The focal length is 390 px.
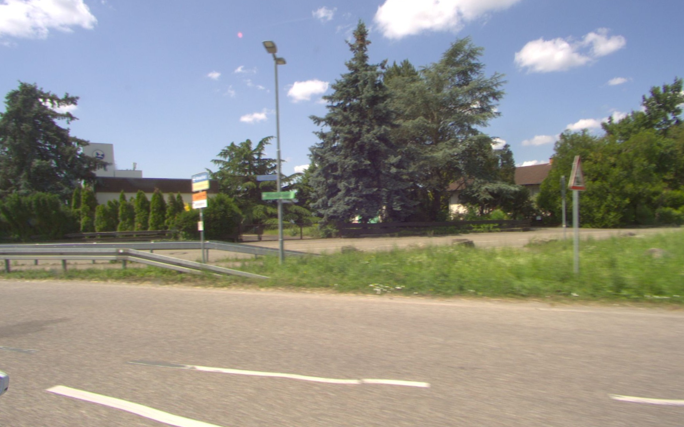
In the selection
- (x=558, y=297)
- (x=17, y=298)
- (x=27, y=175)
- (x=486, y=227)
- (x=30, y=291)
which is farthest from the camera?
(x=486, y=227)

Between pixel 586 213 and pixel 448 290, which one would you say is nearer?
pixel 448 290

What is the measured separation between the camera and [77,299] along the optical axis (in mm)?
7959

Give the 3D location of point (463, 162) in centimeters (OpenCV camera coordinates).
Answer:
(1023, -408, 3243)

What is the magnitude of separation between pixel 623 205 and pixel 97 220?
130 ft

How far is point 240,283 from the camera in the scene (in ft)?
30.4

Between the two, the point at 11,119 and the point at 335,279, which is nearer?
the point at 335,279

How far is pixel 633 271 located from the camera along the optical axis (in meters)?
8.36

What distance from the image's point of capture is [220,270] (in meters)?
9.98

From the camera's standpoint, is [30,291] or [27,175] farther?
[27,175]

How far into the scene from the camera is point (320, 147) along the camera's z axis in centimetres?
2851

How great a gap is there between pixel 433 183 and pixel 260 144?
2443 cm

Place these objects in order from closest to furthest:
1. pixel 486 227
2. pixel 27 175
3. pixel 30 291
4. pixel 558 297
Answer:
pixel 558 297, pixel 30 291, pixel 27 175, pixel 486 227

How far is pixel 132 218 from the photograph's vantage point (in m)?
23.1

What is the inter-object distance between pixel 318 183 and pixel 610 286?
807 inches

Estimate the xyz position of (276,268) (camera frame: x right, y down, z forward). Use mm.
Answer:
(-1817, 1465, 10711)

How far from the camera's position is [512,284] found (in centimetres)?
782

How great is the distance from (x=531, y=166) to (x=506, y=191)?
2058cm

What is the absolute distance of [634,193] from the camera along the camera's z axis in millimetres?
32962

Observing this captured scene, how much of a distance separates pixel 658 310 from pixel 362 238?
1924 cm

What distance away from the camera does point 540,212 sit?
39.4 metres

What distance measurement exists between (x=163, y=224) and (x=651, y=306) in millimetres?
22704

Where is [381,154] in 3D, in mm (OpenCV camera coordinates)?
(2725, -3852, 26371)
